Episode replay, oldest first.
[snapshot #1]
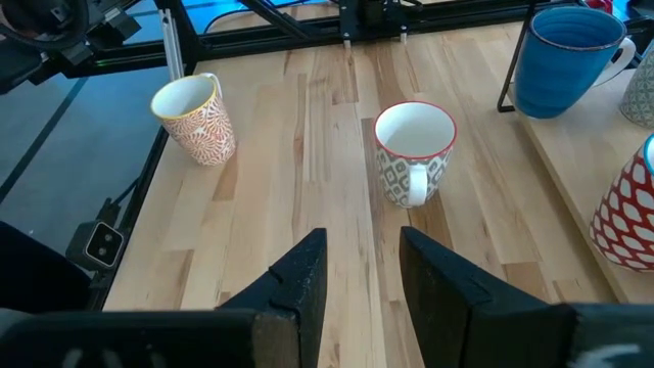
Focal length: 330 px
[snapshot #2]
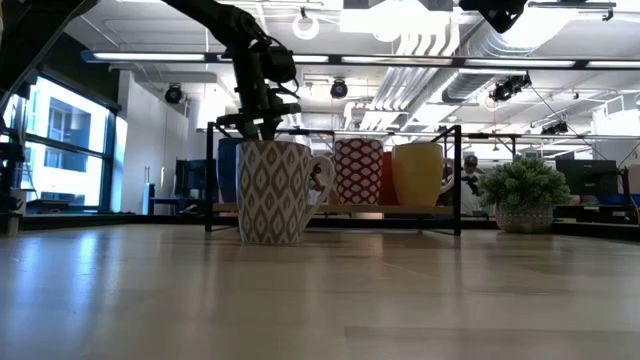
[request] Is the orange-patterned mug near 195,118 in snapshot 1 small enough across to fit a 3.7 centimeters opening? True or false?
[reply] False.
